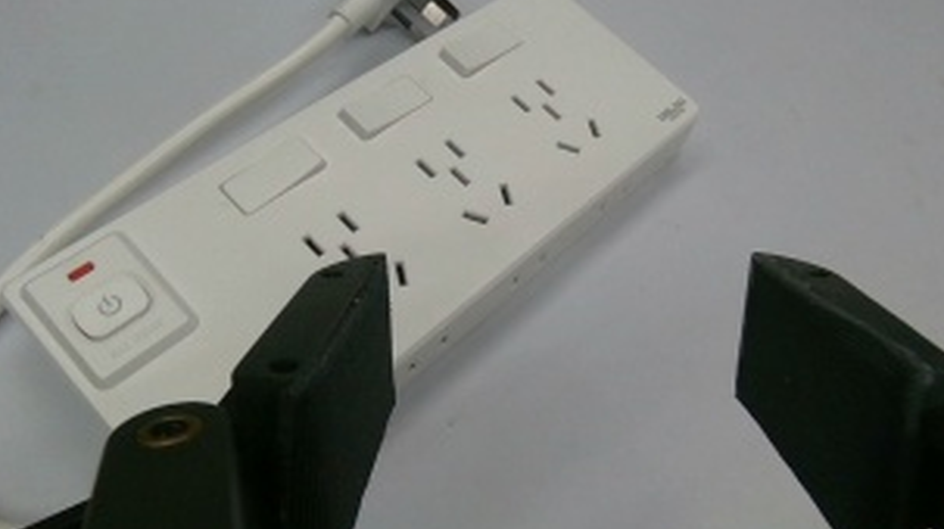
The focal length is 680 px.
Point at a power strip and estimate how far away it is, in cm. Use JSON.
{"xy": [465, 157], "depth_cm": 21.9}
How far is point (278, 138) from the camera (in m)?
0.209
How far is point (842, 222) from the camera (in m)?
0.268
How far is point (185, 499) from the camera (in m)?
0.061
